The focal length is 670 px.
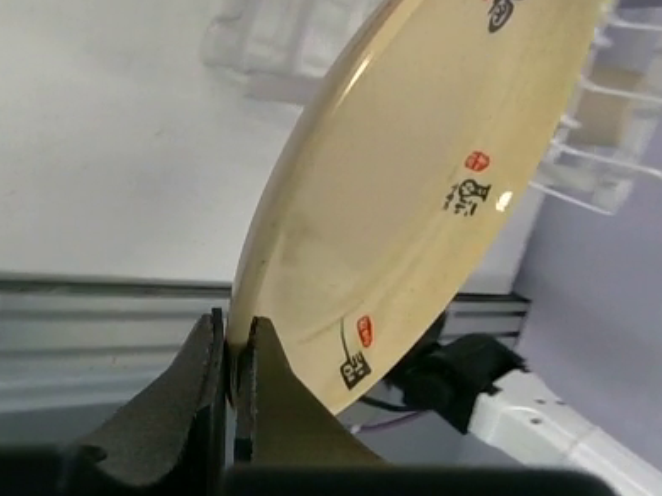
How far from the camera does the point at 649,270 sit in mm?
814

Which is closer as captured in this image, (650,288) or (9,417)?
(9,417)

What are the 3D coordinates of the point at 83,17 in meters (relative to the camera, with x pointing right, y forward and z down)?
(-0.155, 0.401, -0.144)

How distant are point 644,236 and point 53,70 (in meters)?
0.695

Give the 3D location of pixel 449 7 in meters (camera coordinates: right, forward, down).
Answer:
(0.030, 0.172, -0.061)

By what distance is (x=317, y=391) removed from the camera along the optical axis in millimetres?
203

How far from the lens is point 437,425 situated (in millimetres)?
858

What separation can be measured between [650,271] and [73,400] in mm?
662

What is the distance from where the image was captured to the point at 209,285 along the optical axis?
541 mm

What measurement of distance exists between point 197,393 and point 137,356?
0.444 meters

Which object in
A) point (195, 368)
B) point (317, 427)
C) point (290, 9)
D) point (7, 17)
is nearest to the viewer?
point (317, 427)

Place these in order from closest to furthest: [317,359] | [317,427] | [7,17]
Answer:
[317,427] → [317,359] → [7,17]

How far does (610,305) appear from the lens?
2.774 ft

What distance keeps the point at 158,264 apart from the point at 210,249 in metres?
0.048

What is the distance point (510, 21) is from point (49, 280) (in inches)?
14.23

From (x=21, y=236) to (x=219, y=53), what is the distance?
18.9 cm

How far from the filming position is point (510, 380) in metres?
0.598

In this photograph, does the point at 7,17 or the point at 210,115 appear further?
the point at 210,115

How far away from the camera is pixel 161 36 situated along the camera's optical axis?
441mm

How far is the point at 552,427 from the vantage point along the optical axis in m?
0.550

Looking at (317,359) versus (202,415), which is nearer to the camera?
(202,415)

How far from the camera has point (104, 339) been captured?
0.488m

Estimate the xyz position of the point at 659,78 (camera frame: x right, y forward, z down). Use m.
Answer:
(0.189, 0.401, -0.098)
